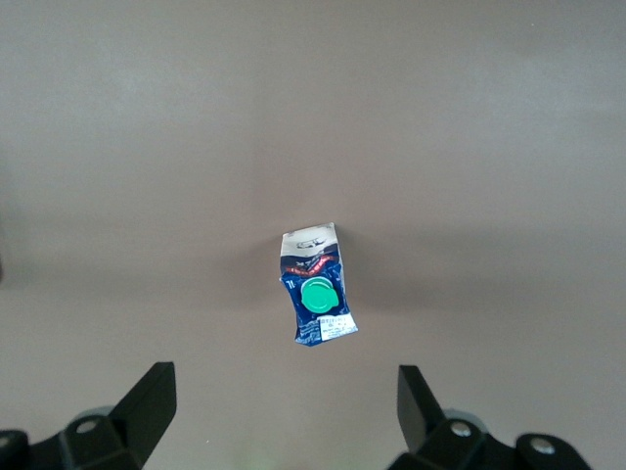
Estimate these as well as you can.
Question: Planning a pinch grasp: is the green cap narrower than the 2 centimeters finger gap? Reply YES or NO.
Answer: NO

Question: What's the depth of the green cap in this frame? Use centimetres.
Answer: around 35.7 centimeters

